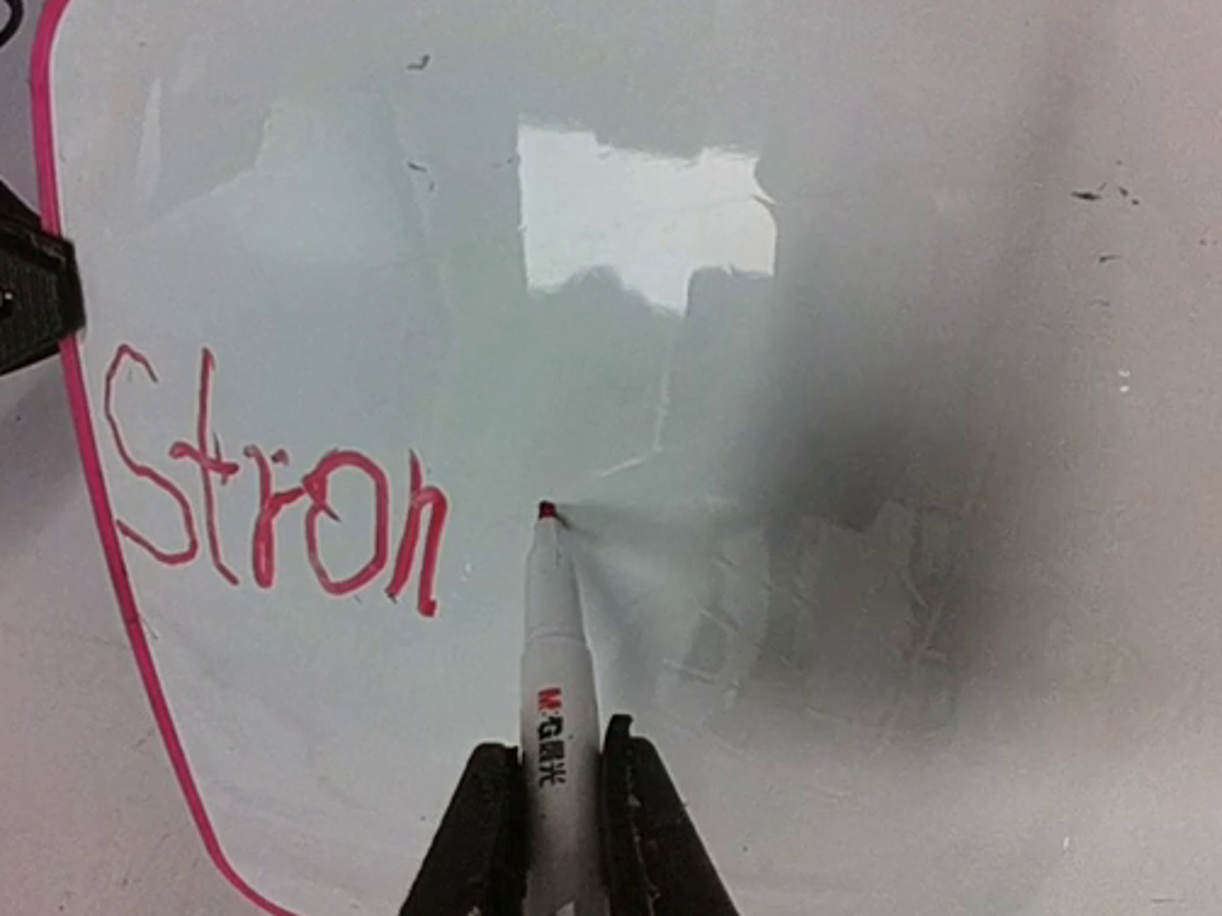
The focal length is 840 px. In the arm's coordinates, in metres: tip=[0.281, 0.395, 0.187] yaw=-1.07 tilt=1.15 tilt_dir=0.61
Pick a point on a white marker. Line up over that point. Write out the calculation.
White marker: pixel (562, 742)
Spot straight below the gripper: (577, 771)
Offset right in the image ≈ 0.000 m
Offset up in the image ≈ 0.001 m
Image right, in the arm's axes = (cos(yaw), sin(yaw)) = (cos(-1.07), sin(-1.07)) = (0.480, -0.877)
Image up, in the arm's axes = (-sin(yaw), cos(yaw)) = (0.877, 0.480)
Move = offset right × image right + offset up × image up = 0.000 × (0.480, -0.877) + 0.001 × (0.877, 0.480) = (0.001, 0.000) m
New position = tip + move = (0.281, 0.395) + (0.001, 0.000) = (0.282, 0.395) m
Distance to move = √(0.001² + 0.000²) = 0.001 m
Lined up to begin with (within 0.02 m)? 0.001 < 0.02, so yes
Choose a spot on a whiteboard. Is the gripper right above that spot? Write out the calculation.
Whiteboard: pixel (844, 219)
Spot straight below the gripper: (577, 771)
Offset right in the image ≈ 0.044 m
Offset up in the image ≈ 0.070 m
Image right, in the arm's axes = (cos(yaw), sin(yaw)) = (cos(-1.07), sin(-1.07)) = (0.480, -0.877)
Image up, in the arm's axes = (-sin(yaw), cos(yaw)) = (0.877, 0.480)
Move = offset right × image right + offset up × image up = 0.044 × (0.480, -0.877) + 0.070 × (0.877, 0.480) = (0.083, -0.005) m
New position = tip + move = (0.281, 0.395) + (0.083, -0.005) = (0.364, 0.390) m
Distance to move = √(0.083² + (-0.005)²) = 0.083 m
Lined up (within 0.02 m)? 0.083 ≥ 0.02, so no
